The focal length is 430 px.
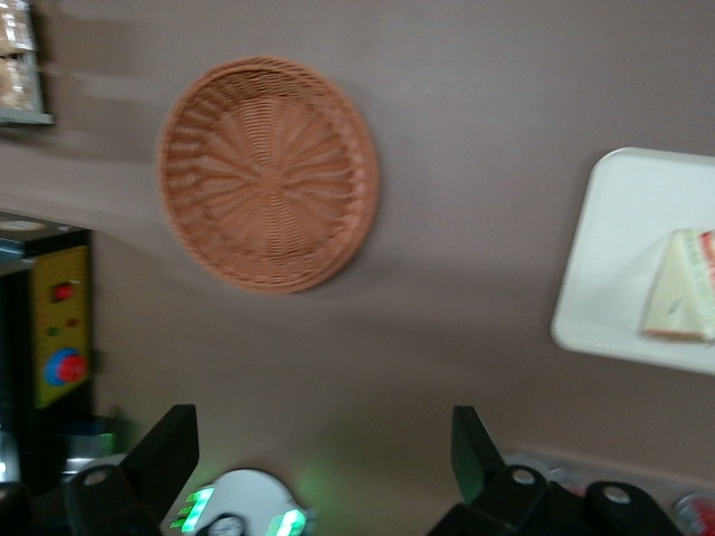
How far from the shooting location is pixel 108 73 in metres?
0.597

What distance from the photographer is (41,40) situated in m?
0.600

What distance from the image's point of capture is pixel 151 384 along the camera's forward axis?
0.719 metres

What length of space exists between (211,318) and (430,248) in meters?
0.351

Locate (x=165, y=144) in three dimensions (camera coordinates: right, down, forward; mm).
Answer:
(-250, -166, 555)

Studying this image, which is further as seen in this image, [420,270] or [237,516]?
[237,516]

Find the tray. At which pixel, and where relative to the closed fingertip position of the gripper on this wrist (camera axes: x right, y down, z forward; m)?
(625,246), offset (0.350, -0.088, 0.386)

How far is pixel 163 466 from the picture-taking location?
122mm

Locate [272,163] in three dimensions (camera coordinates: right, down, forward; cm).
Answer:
(-11.8, -14.7, 57.9)

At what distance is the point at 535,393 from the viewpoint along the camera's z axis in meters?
0.619

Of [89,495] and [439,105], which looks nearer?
[89,495]

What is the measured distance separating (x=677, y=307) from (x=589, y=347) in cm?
11.8

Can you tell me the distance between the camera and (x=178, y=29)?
568 millimetres

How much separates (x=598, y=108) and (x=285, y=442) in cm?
65.4

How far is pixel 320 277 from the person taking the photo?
56.6cm

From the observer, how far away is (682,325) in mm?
562

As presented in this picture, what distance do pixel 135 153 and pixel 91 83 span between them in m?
0.110

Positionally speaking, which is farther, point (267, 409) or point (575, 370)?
point (267, 409)
